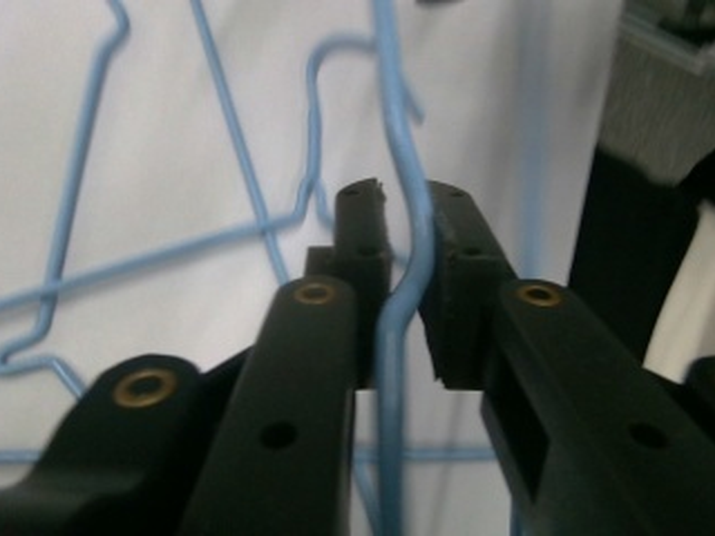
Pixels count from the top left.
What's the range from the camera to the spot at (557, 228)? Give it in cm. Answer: ~24.4 cm
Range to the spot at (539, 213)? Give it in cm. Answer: ~24.5 cm
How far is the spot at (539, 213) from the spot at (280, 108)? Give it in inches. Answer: ~5.5 in
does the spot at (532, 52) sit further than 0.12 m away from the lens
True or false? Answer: true
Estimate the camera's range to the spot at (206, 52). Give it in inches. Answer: ~9.0 in
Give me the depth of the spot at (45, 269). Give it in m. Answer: ~0.193 m
